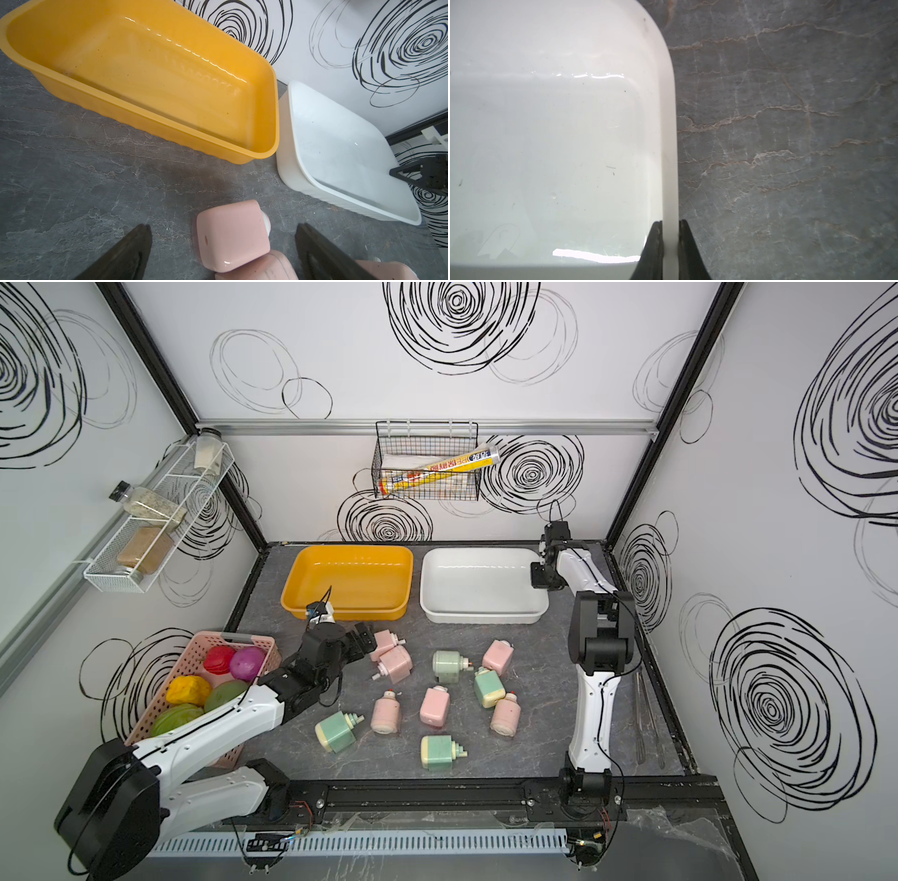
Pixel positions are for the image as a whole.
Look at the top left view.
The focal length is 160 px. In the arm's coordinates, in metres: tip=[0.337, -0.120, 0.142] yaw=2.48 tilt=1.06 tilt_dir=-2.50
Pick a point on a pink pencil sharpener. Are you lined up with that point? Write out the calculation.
Pink pencil sharpener: at (230, 242)
Going straight down, the gripper lands at: (178, 234)
Error right in the picture ≈ 0.036 m
Error up in the picture ≈ -0.007 m
Picture right, in the arm's axes = (cos(yaw), sin(yaw)) = (cos(2.48), sin(2.48)) = (-0.789, 0.614)
Picture up, in the arm's axes = (-sin(yaw), cos(yaw)) = (-0.614, -0.789)
Move = error right × picture right + error up × picture up = 0.036 × (-0.789, 0.614) + (-0.007) × (-0.614, -0.789) = (-0.024, 0.028) m
Goal = tip + move = (0.337, -0.120) + (-0.024, 0.028) = (0.313, -0.092) m
Distance to move = √((-0.024)² + 0.028²) = 0.037 m
Lined up (within 0.02 m)? 0.037 ≥ 0.02, so no
